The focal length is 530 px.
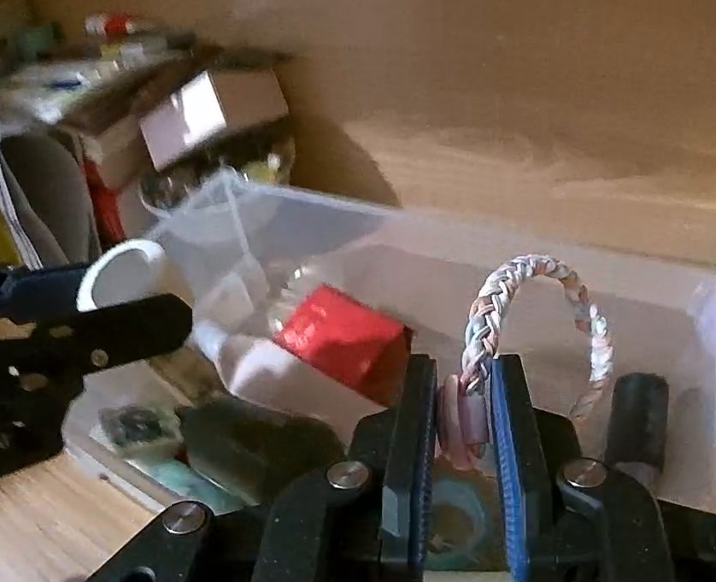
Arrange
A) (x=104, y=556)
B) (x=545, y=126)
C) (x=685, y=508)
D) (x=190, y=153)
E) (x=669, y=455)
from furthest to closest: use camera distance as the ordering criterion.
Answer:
(x=190, y=153) > (x=545, y=126) > (x=104, y=556) > (x=669, y=455) > (x=685, y=508)

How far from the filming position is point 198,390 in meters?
0.249

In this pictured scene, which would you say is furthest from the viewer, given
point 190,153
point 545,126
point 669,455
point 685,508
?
point 190,153

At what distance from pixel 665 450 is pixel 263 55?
33.1 cm

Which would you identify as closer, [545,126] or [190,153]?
[545,126]

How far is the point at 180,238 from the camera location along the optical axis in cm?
26.1

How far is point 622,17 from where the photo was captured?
0.720ft

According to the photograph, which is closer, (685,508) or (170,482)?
(685,508)

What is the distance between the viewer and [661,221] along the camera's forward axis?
282 mm

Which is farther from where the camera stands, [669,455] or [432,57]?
[432,57]

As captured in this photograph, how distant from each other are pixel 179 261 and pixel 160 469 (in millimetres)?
105

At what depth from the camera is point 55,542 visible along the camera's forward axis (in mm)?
211

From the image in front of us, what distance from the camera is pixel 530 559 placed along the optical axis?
2.56 inches

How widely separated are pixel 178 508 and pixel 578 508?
6.3 centimetres

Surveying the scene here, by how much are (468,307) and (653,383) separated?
0.096 m

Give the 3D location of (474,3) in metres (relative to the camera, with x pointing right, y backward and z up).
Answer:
(0.059, -0.253, 0.157)

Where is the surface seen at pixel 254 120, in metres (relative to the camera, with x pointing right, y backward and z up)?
(-0.068, -0.316, 0.104)

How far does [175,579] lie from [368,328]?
190 millimetres

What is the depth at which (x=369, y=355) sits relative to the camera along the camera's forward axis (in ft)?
0.783

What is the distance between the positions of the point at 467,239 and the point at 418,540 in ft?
0.559

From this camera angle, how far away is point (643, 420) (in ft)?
0.625

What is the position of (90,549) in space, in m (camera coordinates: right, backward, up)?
(-0.133, -0.208, -0.124)

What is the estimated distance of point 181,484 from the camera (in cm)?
21.1
